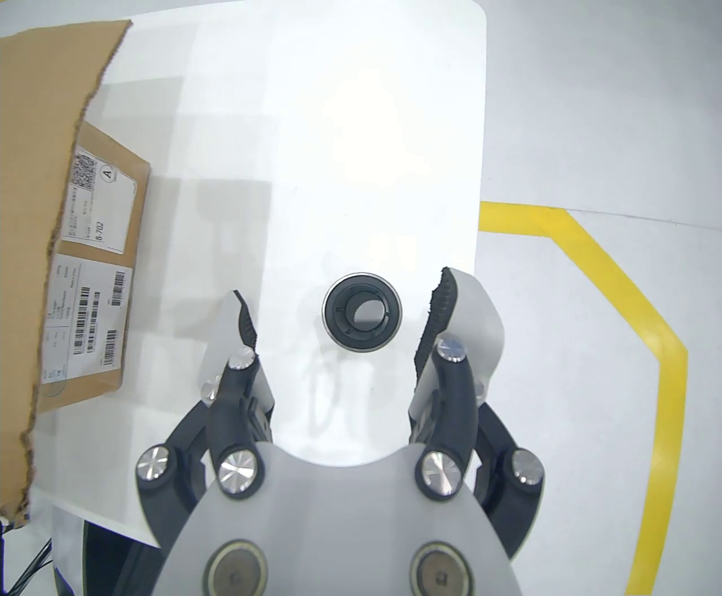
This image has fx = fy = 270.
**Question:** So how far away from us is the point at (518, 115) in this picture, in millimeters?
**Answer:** About 802 millimeters

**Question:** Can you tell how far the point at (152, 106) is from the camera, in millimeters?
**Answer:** About 280 millimeters

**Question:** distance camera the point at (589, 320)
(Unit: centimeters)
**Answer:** About 71.6 centimeters

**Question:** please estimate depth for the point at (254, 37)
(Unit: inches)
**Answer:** About 10.6 inches

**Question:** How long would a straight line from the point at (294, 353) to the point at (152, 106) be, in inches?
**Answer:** About 12.3 inches

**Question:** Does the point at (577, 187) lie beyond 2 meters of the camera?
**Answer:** Nope

